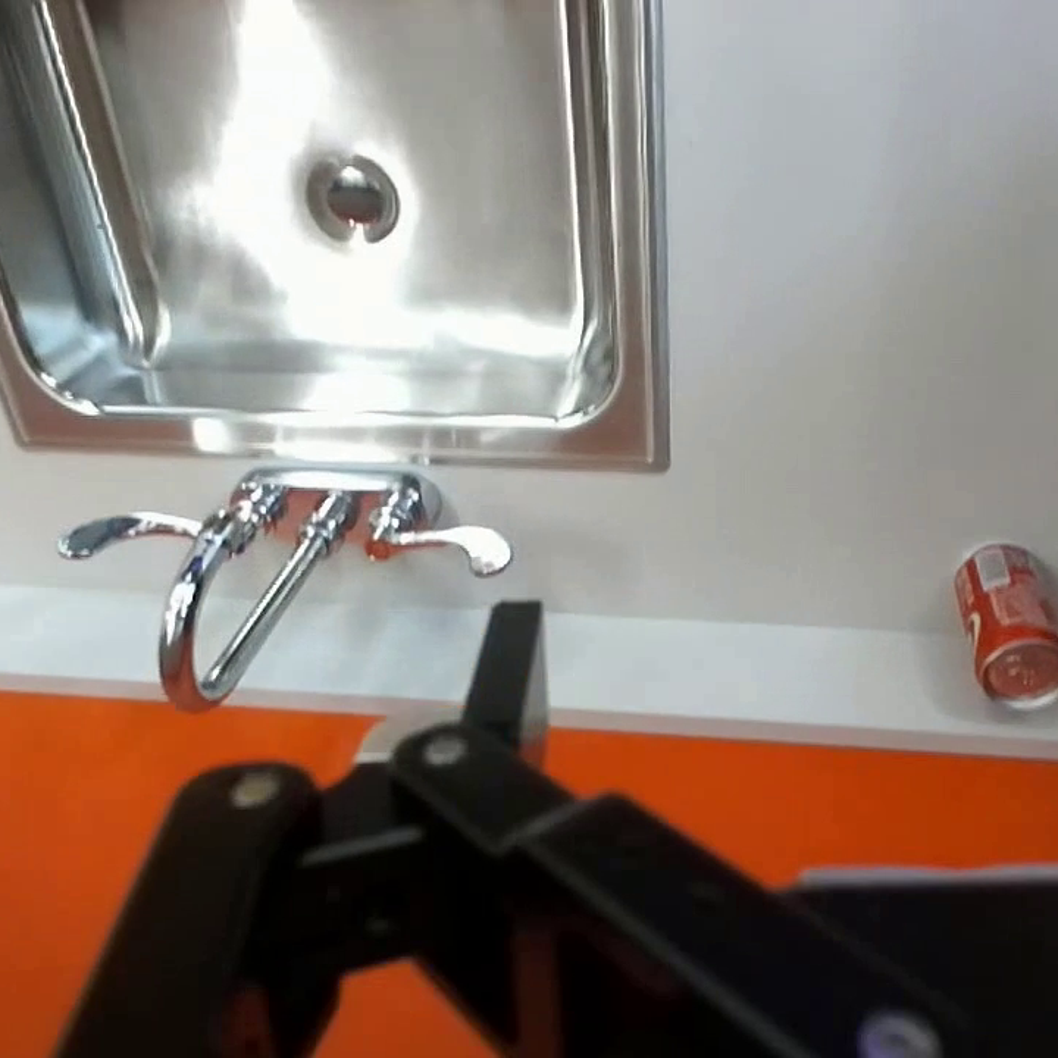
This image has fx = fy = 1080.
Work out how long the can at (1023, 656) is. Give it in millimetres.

115 mm

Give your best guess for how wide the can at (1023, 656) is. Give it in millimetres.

55 mm

